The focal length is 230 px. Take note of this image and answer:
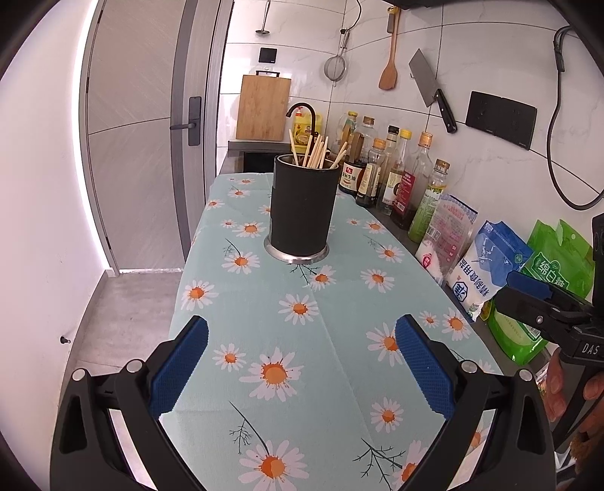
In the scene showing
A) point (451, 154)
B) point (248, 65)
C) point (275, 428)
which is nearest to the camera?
point (275, 428)

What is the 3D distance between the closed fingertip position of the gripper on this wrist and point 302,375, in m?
0.141

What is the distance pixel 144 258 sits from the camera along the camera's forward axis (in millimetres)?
1395

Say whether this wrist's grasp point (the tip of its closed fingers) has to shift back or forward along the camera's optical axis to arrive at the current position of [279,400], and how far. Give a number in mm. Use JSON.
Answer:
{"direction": "forward", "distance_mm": 72}

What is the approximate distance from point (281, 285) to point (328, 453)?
0.241 meters

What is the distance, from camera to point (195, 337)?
94mm

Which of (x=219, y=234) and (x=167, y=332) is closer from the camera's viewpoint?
(x=219, y=234)

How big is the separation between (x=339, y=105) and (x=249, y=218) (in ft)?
2.873

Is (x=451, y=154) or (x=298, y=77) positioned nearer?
(x=451, y=154)

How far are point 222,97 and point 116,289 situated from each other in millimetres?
1459

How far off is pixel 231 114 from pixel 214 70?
281 mm

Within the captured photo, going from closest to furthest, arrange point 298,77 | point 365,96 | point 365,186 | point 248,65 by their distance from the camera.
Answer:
point 365,186
point 365,96
point 248,65
point 298,77

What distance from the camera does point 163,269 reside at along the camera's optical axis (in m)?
1.493

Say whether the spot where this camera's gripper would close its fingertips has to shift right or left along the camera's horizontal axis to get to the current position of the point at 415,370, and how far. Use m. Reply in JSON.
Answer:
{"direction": "right", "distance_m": 0.050}

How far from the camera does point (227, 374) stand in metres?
0.218

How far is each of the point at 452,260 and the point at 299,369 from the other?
328mm

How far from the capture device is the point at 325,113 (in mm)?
1132

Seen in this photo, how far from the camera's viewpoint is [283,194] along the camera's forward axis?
34.4 centimetres

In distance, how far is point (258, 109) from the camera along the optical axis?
3.371ft

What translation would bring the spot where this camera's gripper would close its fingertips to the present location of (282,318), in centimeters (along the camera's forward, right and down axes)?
(16.5, -2.8, 5.0)

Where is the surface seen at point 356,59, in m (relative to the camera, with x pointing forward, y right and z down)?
(0.758, 0.235, -0.866)

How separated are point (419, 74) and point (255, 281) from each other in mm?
678

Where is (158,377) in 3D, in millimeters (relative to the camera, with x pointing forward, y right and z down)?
(61, -51, 43)

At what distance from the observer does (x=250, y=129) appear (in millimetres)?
1080

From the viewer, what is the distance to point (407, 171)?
1.730 ft

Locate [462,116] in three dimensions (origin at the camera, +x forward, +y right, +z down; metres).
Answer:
(0.372, 0.362, -0.312)
